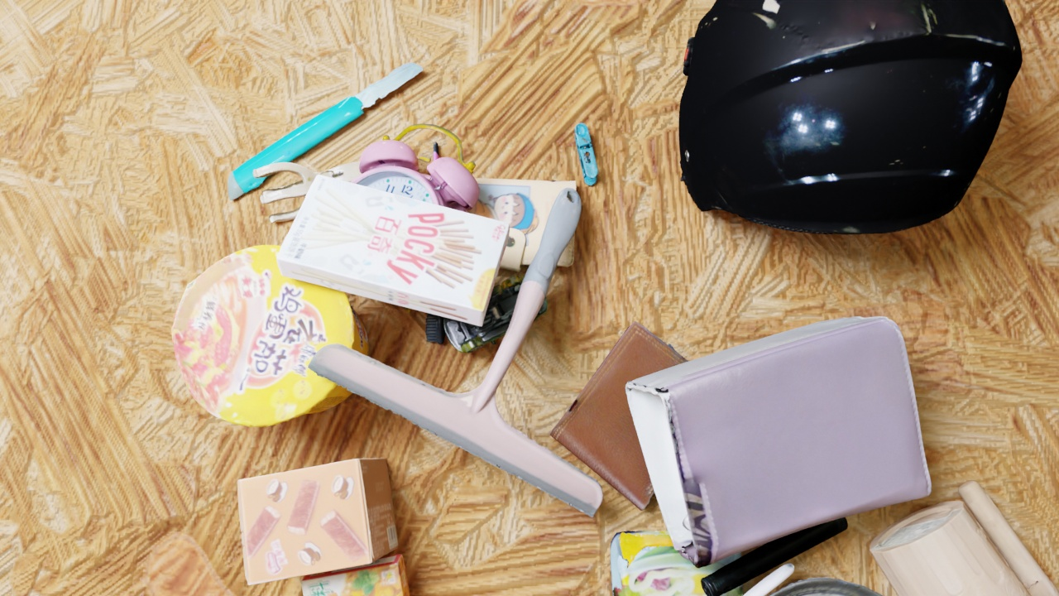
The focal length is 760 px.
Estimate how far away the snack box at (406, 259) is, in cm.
57.4
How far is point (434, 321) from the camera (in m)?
0.675
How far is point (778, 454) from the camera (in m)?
0.532
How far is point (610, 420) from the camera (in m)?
0.618
